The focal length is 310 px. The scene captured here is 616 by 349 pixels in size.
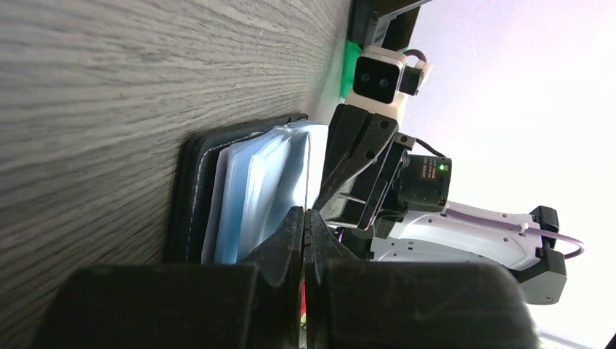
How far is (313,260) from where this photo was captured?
84mm

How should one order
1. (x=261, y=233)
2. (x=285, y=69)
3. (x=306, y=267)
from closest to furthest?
(x=306, y=267)
(x=261, y=233)
(x=285, y=69)

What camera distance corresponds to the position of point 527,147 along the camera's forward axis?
74.8 cm

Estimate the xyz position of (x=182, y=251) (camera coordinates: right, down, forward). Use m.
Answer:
(-0.033, 0.019, 0.081)

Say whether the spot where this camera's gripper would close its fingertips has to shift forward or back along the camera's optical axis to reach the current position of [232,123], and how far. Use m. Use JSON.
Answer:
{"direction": "back", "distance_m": 0.048}

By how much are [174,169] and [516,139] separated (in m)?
0.864

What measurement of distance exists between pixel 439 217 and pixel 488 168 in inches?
18.86

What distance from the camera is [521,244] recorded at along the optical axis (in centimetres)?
38.7

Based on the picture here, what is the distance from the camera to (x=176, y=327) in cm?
3.0

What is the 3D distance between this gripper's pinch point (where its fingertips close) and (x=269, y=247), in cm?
5.5

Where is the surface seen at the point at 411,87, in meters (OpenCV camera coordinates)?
(0.093, -0.080, 0.282)

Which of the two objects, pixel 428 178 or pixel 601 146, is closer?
pixel 428 178

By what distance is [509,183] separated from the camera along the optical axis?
779 millimetres

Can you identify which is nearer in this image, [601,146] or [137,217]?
[137,217]

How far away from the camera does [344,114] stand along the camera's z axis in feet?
0.902

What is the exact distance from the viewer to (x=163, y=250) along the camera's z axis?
0.261 ft

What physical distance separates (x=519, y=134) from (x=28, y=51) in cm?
89.4

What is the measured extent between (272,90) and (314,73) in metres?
0.103

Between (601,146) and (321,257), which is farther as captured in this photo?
(601,146)

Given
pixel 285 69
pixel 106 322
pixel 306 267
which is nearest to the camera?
pixel 106 322

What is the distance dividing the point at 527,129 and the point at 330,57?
2.188 ft

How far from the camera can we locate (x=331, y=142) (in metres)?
0.263

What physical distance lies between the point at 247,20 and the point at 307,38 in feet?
0.298

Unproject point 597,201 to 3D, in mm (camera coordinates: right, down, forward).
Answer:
(709, 59, 759)

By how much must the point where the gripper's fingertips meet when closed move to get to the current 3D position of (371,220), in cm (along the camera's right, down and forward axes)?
(6.0, 2.2, 13.3)

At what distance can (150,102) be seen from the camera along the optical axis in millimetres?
57

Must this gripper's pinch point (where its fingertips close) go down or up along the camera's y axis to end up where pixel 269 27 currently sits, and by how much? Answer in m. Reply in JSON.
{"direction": "up", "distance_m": 0.069}
